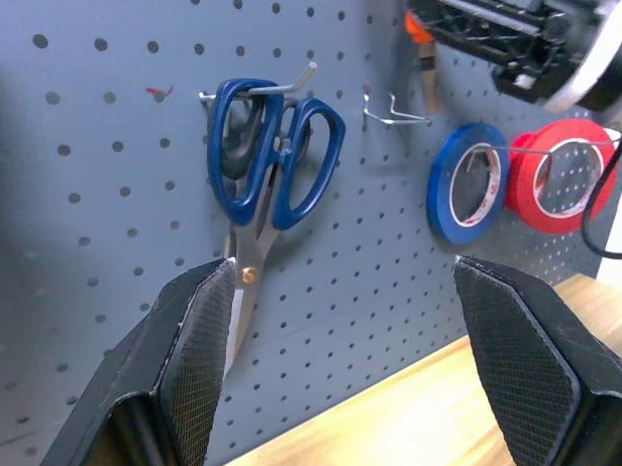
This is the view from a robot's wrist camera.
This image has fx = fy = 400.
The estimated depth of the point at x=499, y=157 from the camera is 37 cm.
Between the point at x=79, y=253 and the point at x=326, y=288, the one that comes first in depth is the point at x=79, y=253.
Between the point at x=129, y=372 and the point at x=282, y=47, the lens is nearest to the point at x=129, y=372.
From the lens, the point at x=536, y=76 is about 23 cm away.
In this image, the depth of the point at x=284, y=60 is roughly 25 cm.
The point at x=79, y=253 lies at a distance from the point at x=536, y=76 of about 28 cm.
